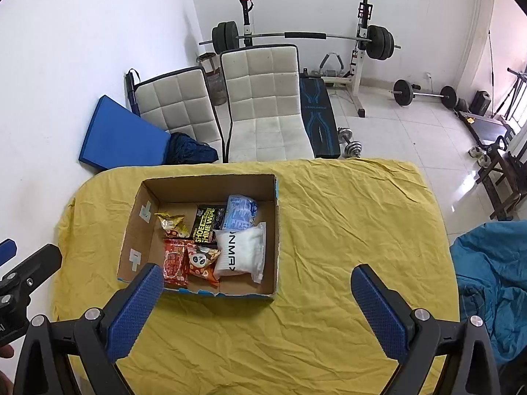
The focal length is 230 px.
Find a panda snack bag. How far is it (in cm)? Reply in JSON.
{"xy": [202, 264], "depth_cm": 44.4}
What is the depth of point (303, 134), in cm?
111.9
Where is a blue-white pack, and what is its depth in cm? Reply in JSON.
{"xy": [240, 213], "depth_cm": 51.0}
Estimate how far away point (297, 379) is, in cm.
35.0
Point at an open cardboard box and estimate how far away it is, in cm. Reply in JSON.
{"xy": [137, 223], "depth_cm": 49.0}
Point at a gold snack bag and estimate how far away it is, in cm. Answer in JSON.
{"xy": [172, 225], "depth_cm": 49.7}
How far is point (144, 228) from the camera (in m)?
0.518
